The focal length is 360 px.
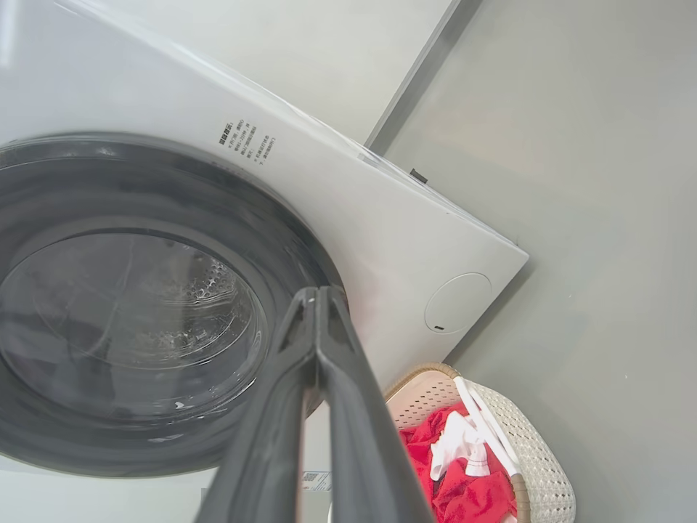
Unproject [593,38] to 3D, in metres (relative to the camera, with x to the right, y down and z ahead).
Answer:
(0.415, -0.377, 0.632)

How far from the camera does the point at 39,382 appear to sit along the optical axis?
41.4 centimetres

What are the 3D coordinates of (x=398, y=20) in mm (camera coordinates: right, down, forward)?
(123, -589, 915)

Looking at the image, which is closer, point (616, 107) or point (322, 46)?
point (616, 107)

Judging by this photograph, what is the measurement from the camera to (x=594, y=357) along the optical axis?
44.1cm

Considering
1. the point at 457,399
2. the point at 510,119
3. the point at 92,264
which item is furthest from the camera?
the point at 510,119

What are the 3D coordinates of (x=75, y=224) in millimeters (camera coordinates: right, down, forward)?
(-267, -36, 336)

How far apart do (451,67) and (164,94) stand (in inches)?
35.53

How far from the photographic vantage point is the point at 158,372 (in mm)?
496

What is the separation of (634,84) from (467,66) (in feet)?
1.597

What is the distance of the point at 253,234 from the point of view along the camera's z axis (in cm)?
38.3

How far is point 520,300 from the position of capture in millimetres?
561

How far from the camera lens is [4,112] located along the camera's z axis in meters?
0.293

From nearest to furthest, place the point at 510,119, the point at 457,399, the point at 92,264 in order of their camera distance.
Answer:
the point at 92,264 < the point at 457,399 < the point at 510,119

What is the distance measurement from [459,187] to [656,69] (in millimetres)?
354

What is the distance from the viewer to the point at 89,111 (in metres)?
0.312

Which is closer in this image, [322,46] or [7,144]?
[7,144]

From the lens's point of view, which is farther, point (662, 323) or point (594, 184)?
point (594, 184)

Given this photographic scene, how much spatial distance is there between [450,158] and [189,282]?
65.9 centimetres

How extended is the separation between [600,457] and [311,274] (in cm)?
39.0

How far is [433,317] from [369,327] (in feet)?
0.341

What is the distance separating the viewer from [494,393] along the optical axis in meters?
0.441

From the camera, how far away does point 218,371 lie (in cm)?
50.7
